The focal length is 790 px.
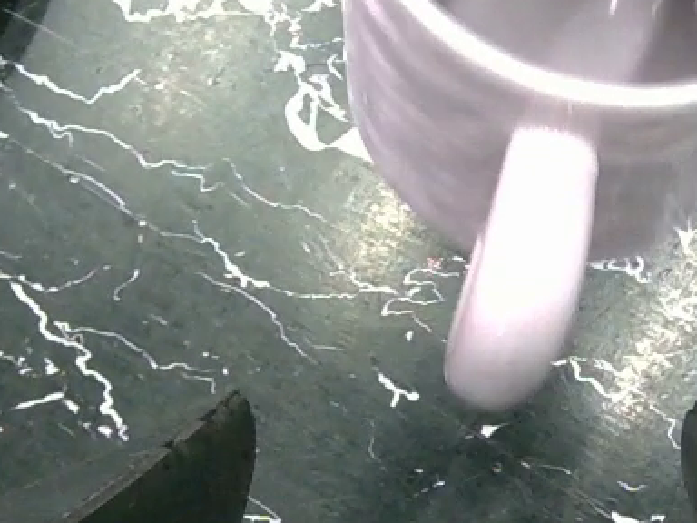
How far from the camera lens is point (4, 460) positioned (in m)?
0.299

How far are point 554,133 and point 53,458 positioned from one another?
0.240 m

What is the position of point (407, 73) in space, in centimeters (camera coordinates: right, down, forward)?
(1.0, -3.1, 13.2)

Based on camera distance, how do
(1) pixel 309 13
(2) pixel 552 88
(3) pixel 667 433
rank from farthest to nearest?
(1) pixel 309 13, (3) pixel 667 433, (2) pixel 552 88

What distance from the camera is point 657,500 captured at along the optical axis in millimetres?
255

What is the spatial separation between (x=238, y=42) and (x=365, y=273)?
91mm

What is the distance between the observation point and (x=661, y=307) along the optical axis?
25.7cm

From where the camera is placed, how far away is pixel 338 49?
28.0cm

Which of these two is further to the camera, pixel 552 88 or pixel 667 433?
pixel 667 433

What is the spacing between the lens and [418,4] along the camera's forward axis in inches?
4.69

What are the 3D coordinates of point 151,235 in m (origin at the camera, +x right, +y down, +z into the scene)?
(-0.067, -0.009, 0.291)

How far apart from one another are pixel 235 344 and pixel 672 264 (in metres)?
0.155

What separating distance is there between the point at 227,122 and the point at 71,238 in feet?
0.226

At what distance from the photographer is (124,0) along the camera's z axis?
0.294 m

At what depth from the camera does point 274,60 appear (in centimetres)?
28.4

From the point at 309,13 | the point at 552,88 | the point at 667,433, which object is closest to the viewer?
the point at 552,88

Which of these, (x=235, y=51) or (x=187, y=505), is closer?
(x=187, y=505)

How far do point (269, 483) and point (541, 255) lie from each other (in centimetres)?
19.4

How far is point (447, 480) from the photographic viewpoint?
0.883 ft

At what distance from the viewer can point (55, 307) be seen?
0.296m

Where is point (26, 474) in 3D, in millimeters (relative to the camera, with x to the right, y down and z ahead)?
(-113, 77, 297)

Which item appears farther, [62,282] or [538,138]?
[62,282]

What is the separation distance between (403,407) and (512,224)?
16.7cm
